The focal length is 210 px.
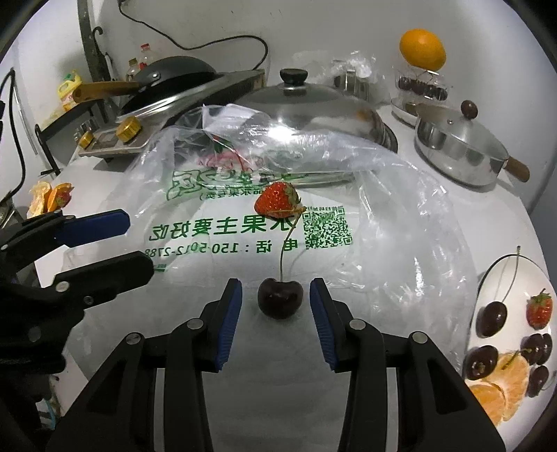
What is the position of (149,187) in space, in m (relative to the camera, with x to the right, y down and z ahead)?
(-0.115, -0.036, 0.170)

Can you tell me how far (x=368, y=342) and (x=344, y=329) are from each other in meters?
0.012

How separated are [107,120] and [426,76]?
49.24 inches

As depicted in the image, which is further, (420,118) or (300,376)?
(420,118)

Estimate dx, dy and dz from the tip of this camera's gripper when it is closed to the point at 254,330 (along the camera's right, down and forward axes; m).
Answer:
(-0.015, 0.034, 0.005)

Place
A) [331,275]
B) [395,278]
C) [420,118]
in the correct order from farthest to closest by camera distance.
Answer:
[420,118] → [331,275] → [395,278]

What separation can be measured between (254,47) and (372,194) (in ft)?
1.879

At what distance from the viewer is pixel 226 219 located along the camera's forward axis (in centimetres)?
20.7

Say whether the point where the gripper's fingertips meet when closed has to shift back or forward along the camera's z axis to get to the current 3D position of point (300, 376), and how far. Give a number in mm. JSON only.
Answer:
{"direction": "back", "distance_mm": 19}

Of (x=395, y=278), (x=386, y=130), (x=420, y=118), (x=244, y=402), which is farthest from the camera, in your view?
(x=386, y=130)

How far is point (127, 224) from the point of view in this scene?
0.129 meters

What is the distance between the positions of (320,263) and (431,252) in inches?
3.37

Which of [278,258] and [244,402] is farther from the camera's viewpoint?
[278,258]

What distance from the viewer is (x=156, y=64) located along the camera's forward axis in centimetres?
35.1

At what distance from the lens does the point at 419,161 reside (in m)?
0.248

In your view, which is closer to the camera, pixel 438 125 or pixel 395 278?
pixel 395 278

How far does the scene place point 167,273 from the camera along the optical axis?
6.71 inches

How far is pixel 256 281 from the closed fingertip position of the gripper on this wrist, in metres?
0.034

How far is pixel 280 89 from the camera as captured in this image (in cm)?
27.8

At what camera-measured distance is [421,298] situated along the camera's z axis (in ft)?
0.329

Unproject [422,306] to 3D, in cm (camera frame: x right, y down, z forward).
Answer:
(8.6, 4.7, 9.7)

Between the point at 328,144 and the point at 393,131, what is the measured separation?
0.247 metres

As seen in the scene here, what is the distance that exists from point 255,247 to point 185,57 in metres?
0.545

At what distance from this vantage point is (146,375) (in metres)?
0.052

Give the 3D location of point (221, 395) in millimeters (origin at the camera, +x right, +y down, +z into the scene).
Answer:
(-35, 109, 103)

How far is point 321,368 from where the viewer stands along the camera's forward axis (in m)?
0.112

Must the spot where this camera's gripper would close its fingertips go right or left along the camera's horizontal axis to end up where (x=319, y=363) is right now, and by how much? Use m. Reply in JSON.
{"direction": "right", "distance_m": 0.027}
